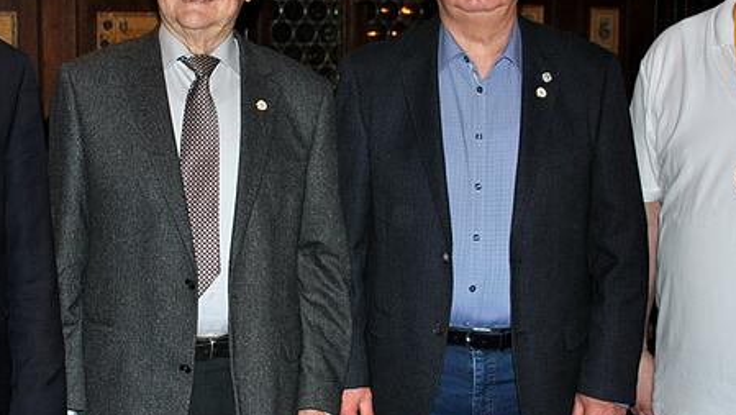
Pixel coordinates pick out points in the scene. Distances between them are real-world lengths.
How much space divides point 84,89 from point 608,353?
4.35 feet

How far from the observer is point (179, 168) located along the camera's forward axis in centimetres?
247

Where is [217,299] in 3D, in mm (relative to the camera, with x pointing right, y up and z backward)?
(-320, -195, -2493)

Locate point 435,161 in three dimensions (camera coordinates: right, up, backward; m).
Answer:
(0.15, 0.10, -2.64)

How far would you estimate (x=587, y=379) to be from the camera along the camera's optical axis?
276 centimetres

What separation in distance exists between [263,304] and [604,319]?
0.80 metres

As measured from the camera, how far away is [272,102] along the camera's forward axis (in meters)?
2.59

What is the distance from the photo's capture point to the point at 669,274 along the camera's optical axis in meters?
2.78

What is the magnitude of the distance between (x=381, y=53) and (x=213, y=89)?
1.45 ft

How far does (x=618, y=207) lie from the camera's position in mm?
2717

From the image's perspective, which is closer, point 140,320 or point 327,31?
point 140,320

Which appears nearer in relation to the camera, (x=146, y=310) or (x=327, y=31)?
(x=146, y=310)

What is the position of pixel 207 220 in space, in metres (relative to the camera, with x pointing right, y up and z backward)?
(-0.34, -0.03, -2.49)

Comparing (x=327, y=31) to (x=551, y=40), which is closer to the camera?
(x=551, y=40)

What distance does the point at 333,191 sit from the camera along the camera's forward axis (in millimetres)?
2624

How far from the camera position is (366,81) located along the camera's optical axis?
9.02 feet

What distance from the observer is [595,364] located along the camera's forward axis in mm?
2744

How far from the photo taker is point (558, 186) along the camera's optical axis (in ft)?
8.76

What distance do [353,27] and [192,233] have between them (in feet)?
13.6

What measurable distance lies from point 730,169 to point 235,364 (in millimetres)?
1172

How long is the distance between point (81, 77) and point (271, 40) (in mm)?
3791
